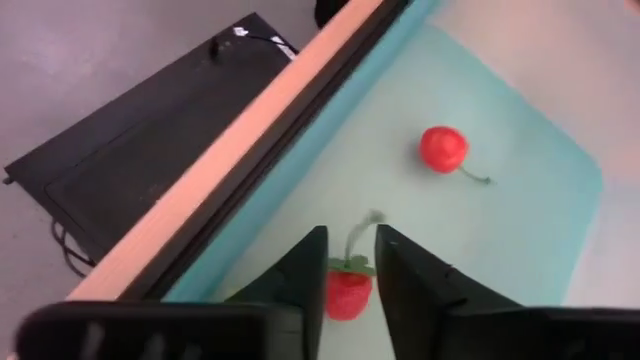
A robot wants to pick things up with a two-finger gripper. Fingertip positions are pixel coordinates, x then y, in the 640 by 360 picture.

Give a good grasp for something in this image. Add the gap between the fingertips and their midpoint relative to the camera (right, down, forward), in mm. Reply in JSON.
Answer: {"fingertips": [[414, 115], [454, 190]], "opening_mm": 47, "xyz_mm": [62, -17, 179]}

